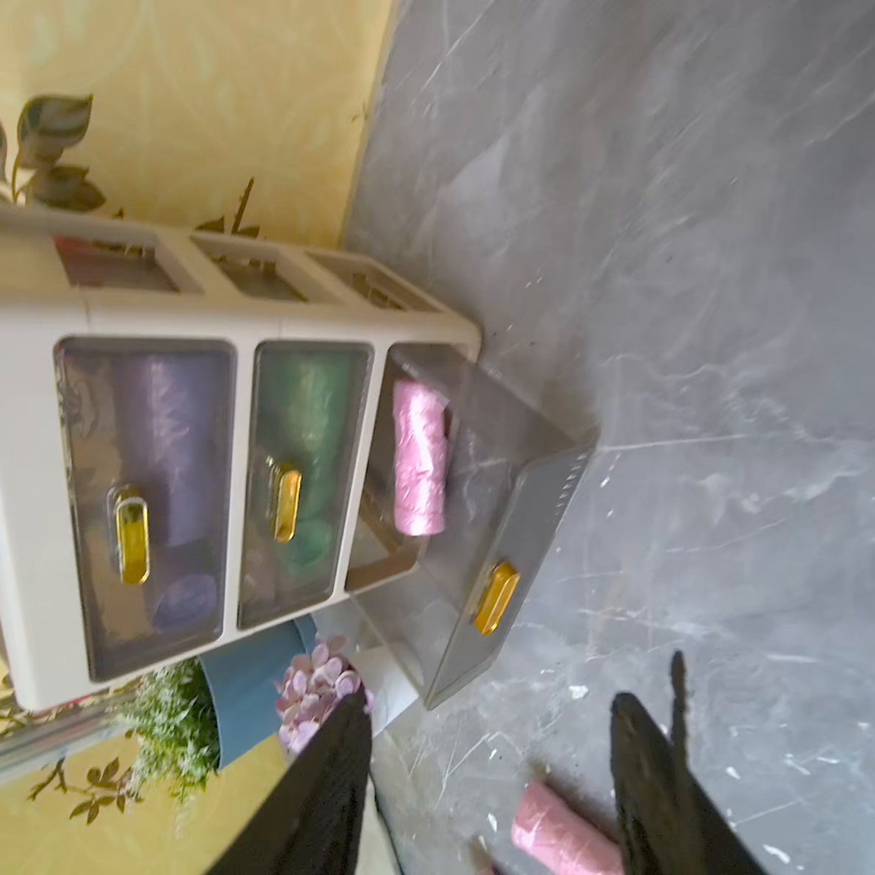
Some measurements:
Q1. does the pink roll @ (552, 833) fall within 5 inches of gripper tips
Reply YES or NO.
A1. NO

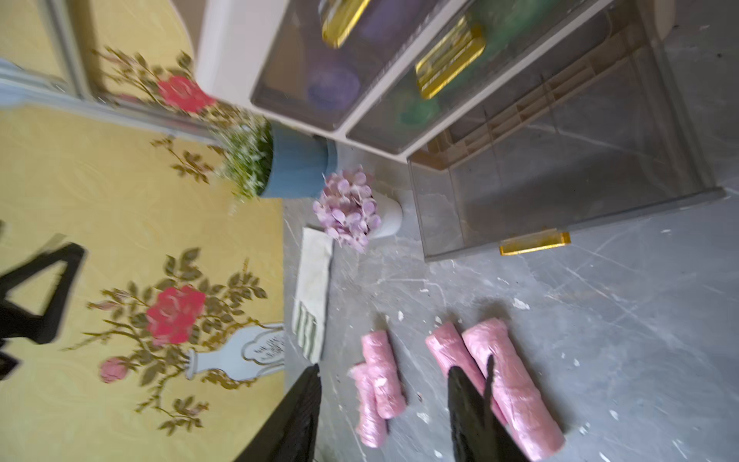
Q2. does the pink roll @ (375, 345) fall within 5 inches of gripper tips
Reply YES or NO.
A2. NO

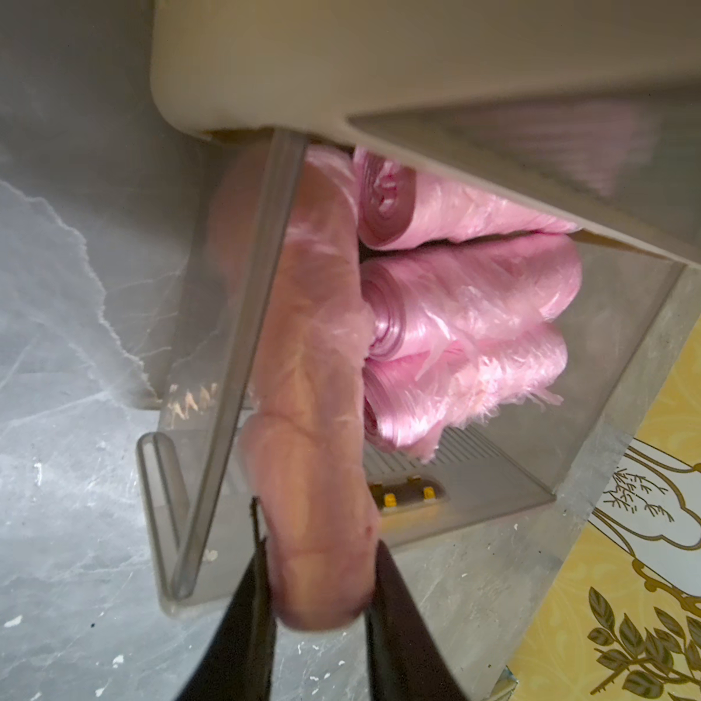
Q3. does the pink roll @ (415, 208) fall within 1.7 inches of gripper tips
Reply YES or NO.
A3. NO

